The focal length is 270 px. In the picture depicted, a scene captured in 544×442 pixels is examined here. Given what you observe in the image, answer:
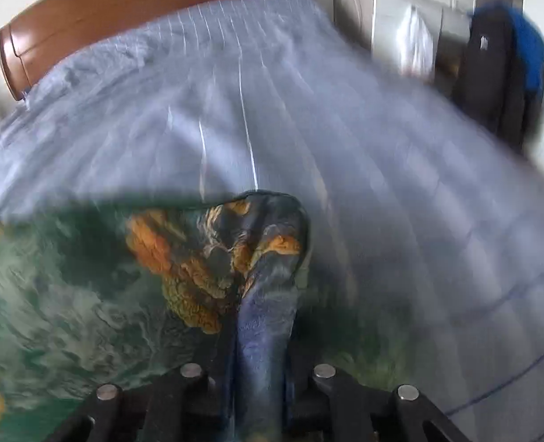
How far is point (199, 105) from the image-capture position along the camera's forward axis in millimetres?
346

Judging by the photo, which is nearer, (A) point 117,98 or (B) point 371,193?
(B) point 371,193

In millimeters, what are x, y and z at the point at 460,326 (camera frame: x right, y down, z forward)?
(107, 55, 119)

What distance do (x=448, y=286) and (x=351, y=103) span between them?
25.5cm

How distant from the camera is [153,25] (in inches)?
37.18

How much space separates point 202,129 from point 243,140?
0.059 m

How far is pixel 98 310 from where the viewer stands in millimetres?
122

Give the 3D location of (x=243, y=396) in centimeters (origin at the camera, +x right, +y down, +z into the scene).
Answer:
(-0.8, 5.2, 7.0)

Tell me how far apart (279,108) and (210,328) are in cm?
27.6

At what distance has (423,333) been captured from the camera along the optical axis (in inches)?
4.69

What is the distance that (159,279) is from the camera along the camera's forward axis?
5.36 inches

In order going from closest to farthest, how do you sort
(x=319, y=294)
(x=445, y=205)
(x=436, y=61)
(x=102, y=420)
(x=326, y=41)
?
(x=102, y=420)
(x=319, y=294)
(x=445, y=205)
(x=326, y=41)
(x=436, y=61)

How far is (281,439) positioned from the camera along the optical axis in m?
0.062

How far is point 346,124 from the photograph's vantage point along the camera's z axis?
0.886 ft

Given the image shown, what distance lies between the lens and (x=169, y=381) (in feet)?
0.202

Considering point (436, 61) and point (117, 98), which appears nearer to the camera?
point (117, 98)

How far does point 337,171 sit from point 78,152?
1.169 feet

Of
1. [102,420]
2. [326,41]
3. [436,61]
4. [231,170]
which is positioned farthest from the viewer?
[436,61]

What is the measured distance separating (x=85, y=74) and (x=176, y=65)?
52.3 cm

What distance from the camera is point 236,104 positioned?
13.11 inches

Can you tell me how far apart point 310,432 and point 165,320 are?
8.8 cm

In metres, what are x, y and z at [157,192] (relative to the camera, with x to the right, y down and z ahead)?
(-0.093, -0.025, 0.211)
